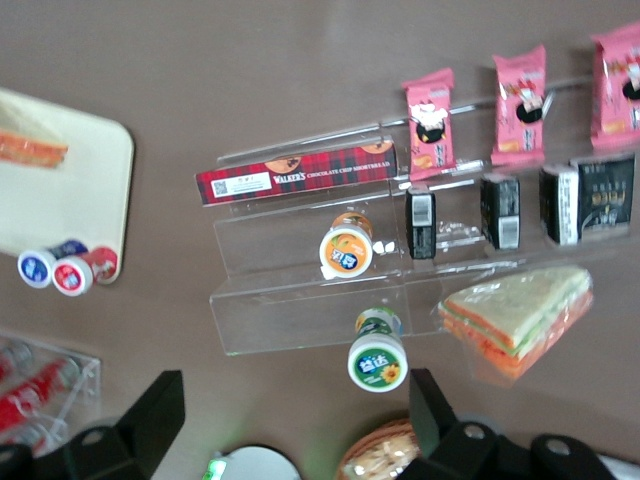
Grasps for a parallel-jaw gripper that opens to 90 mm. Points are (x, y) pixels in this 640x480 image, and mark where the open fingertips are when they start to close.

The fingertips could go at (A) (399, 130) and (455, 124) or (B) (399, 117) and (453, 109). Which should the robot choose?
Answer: B

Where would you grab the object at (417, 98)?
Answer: [[398, 115], [456, 121]]

